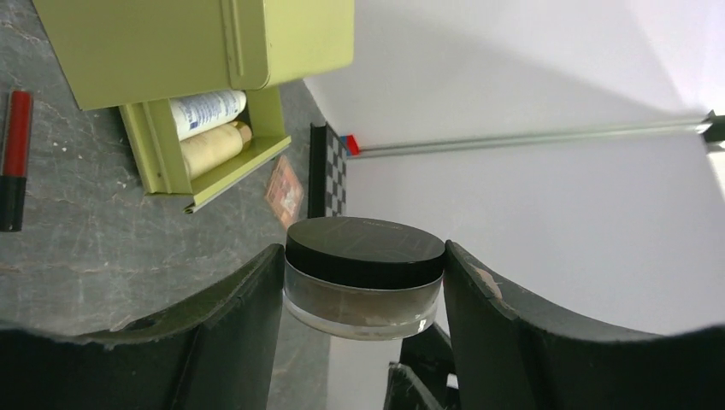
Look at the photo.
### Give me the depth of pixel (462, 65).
approximately 79 centimetres

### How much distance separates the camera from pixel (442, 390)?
approximately 35 centimetres

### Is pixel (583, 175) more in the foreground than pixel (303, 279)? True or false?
false

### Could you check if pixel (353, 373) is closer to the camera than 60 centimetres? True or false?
false

